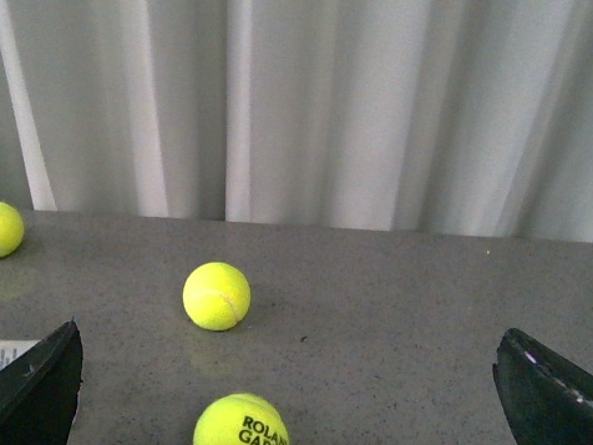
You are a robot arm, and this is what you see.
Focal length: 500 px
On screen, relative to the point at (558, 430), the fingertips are higher.
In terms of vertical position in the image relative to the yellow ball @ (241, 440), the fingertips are further up.
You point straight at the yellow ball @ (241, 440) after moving 0 inches to the left and 9 inches down.
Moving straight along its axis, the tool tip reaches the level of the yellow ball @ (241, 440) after 5 inches.
